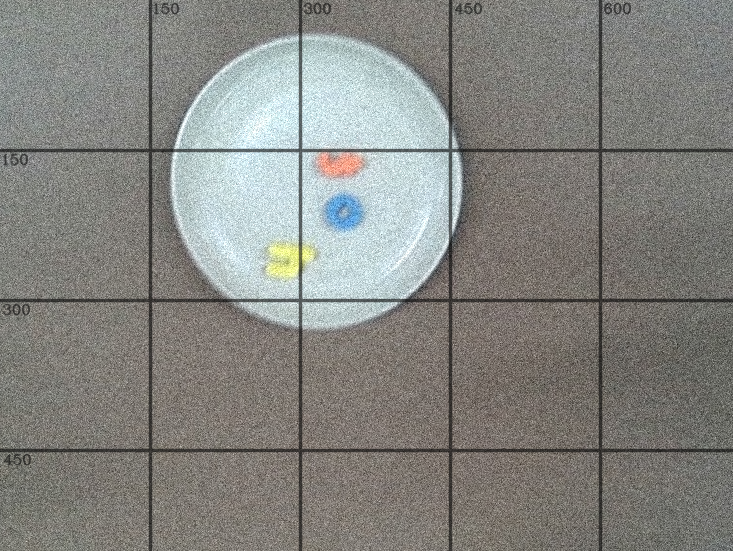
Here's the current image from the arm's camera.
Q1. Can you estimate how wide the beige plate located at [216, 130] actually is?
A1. 20.0 cm

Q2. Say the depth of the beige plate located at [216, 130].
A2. 51.0 cm

